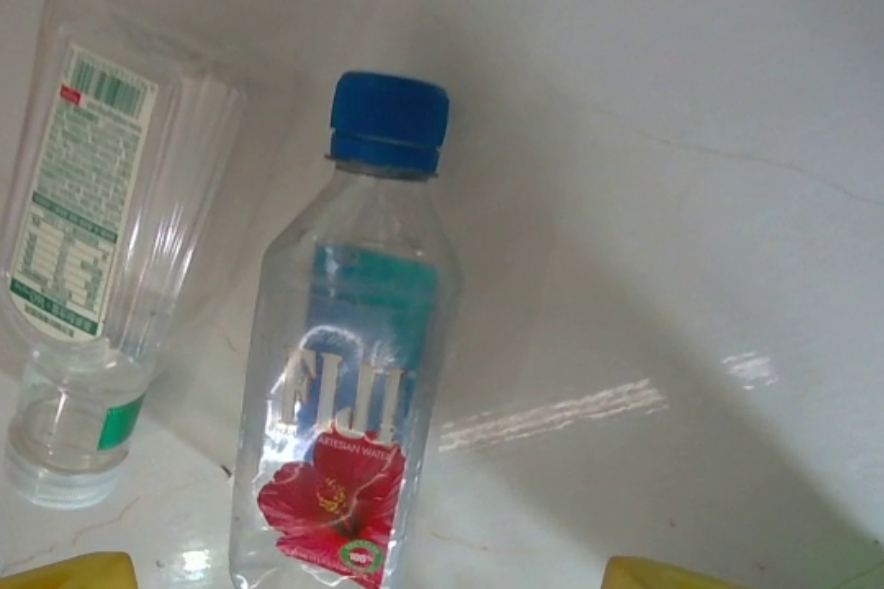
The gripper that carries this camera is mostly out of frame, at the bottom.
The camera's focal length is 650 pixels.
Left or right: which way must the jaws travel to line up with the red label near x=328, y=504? left
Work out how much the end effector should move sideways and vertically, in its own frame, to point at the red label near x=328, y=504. left: 0.011m, down: 0.048m
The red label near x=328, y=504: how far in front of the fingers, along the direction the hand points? 0.076m
